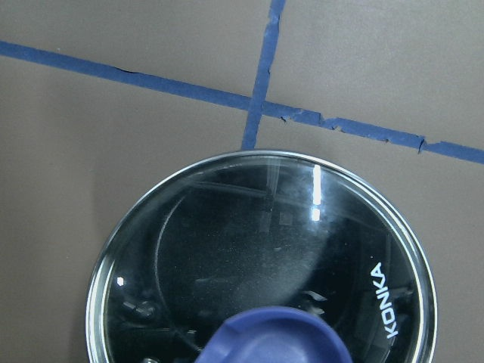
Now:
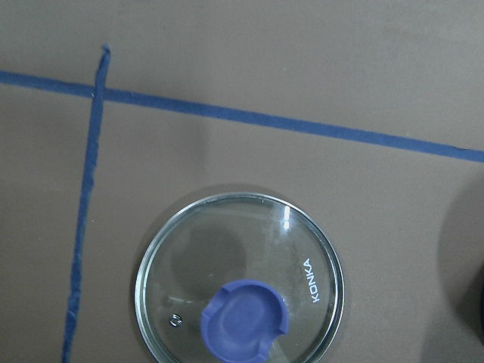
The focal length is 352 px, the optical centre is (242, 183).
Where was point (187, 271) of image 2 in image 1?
out of view
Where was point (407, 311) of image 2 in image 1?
[59, 262]
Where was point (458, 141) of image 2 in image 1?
[124, 61]
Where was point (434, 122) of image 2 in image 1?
[93, 36]
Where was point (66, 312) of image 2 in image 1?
out of view
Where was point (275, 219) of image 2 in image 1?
out of view
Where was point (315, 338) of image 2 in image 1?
out of view
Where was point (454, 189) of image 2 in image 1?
[118, 120]
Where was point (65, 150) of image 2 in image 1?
out of view
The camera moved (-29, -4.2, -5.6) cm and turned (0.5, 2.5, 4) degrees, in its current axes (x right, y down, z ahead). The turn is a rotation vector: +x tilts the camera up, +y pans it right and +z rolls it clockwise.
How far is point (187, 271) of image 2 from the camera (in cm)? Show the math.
In image 1: out of view, so can't triangulate
Depth by eye ≈ 29.4 cm
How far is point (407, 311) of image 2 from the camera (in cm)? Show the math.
In image 1: (59, 262)
Lens distortion: small
Corrected for the turn = (59, 262) rotated by (-0.5, -2.5, -4) degrees = (45, 281)
Parallax in x = 45 - 407 = -362 px
Pixels from centre = 45 - 242 = -197 px
Depth = (focal length · move right - pixels from centre · move ahead) / parallax = (352 · (-29) - (-197) · (-5.6)) / (-362) = (-10208 - 1103.2) / (-362) = -11311.2 / (-362) = 31.2 cm
